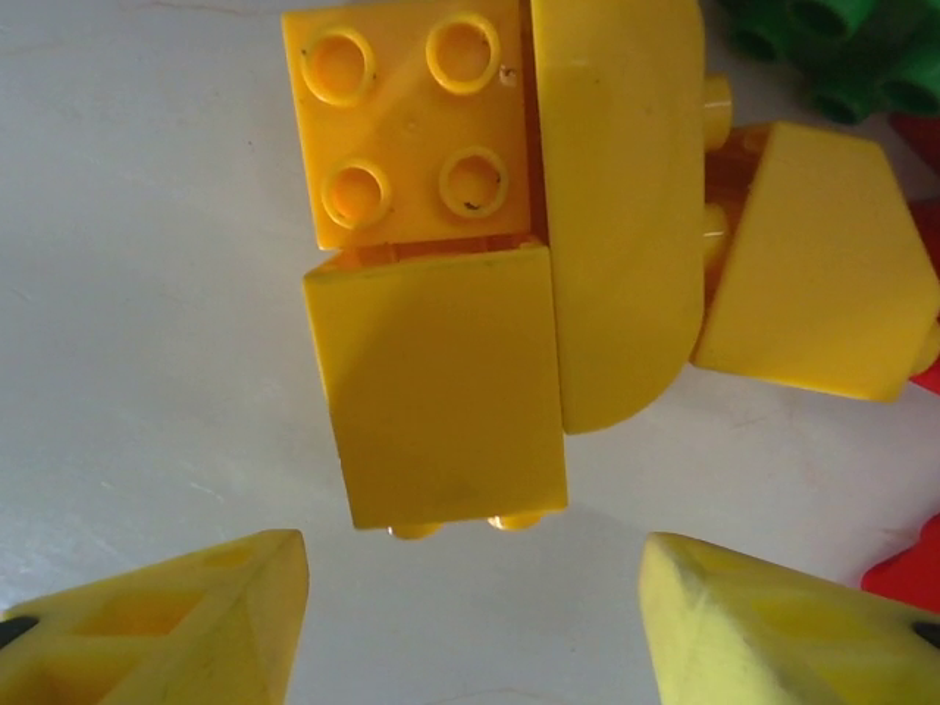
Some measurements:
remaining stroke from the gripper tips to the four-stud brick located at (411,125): 1.2 centimetres
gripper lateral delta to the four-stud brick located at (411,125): left: 0.9 centimetres
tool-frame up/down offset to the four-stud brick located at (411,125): up: 6.5 centimetres
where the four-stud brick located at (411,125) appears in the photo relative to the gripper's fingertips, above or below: above
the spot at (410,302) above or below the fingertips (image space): above
